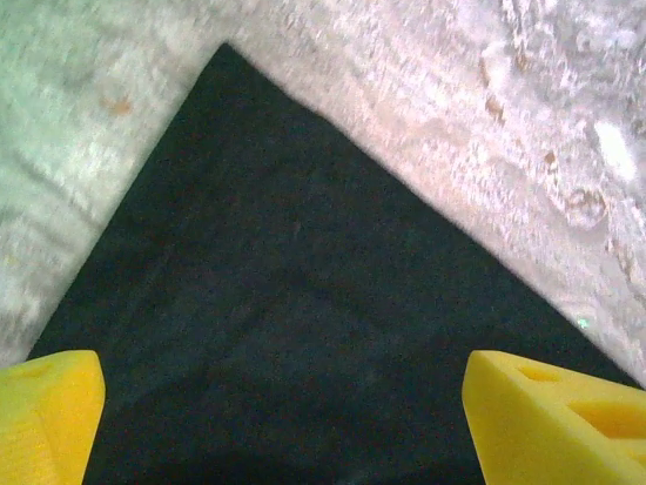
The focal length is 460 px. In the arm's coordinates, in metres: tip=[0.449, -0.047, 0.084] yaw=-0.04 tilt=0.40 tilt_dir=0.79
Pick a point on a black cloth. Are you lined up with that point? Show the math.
Black cloth: pixel (284, 314)
Spot straight below the gripper: (229, 279)
Offset right in the image ≈ 0.020 m
Offset up in the image ≈ -0.014 m
Image right, in the arm's axes = (cos(yaw), sin(yaw)) = (cos(-0.04), sin(-0.04)) = (0.999, -0.040)
Image up, in the arm's axes = (-sin(yaw), cos(yaw)) = (0.040, 0.999)
Move = offset right × image right + offset up × image up = 0.020 × (0.999, -0.040) + (-0.014) × (0.040, 0.999) = (0.019, -0.015) m
Target = tip + move = (0.449, -0.047) + (0.019, -0.015) = (0.468, -0.062) m
Distance to move = √(0.019² + (-0.015)²) = 0.024 m
Lined up (within 0.02 m)? 0.024 ≥ 0.02, so no
